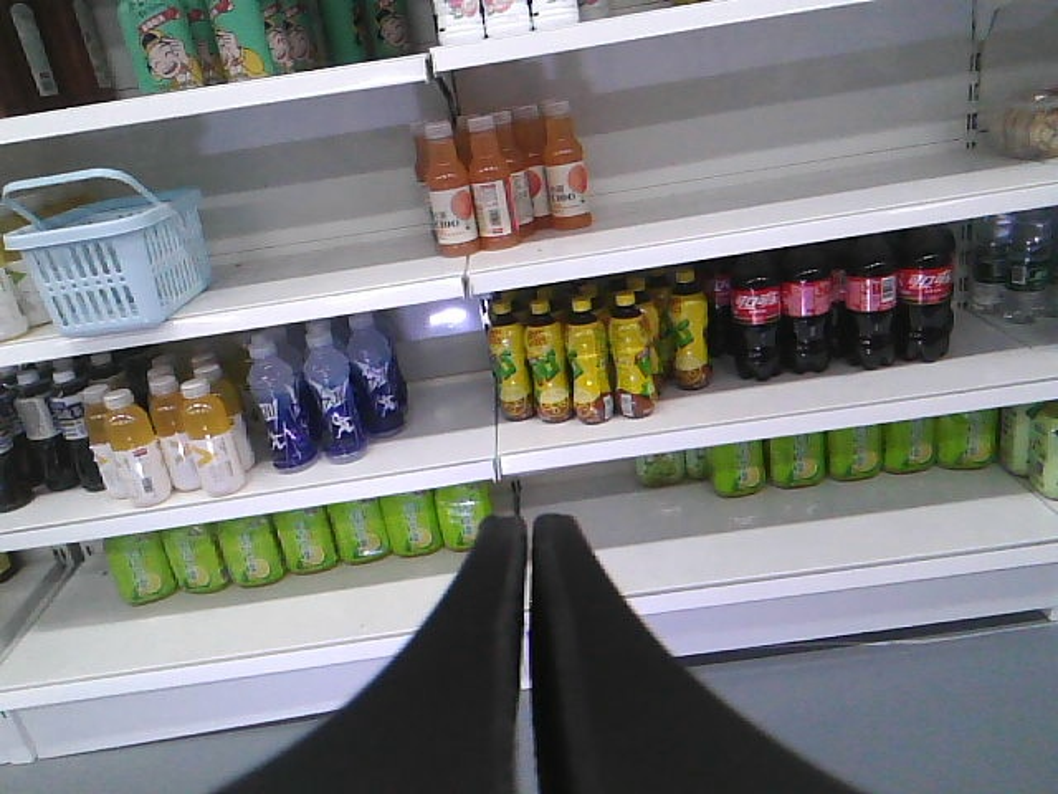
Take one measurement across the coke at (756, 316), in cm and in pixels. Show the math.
Actual size ≈ 7.3 cm
Opposite edges: (733, 317), (780, 316)
Size in the image = √((780 − 733)² + (317 − 316)²) = 47 px
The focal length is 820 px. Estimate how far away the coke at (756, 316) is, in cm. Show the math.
Depth = focal length × actual size / size in the image = 820 × 7.3 / 47 = 127.4 cm
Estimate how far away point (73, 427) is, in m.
1.334
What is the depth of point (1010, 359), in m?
1.162
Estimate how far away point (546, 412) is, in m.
1.341
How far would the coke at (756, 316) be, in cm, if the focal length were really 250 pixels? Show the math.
Depth = focal length × actual size / size in the image = 250 × 7.3 / 47 = 38.8 cm
